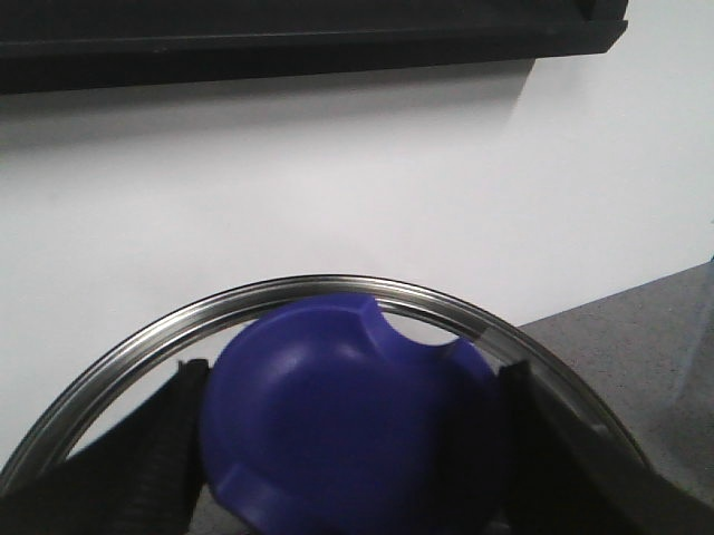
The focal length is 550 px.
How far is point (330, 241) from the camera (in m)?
0.438
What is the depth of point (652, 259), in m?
0.664
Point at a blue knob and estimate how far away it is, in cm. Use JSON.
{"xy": [343, 426], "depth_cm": 11.2}
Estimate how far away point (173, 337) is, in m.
0.174
